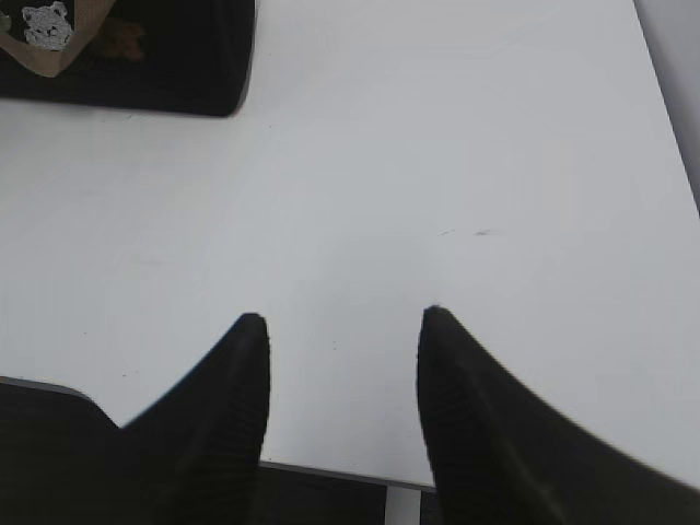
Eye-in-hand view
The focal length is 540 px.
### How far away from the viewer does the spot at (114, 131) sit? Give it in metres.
0.424 metres.

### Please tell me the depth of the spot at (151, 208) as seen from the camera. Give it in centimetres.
38.7 centimetres.

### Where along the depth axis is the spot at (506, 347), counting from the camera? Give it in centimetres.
35.0 centimetres.

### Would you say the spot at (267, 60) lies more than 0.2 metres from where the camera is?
Yes.

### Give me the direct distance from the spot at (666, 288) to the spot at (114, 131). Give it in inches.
16.9 inches.

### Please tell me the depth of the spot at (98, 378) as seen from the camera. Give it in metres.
0.316 metres.

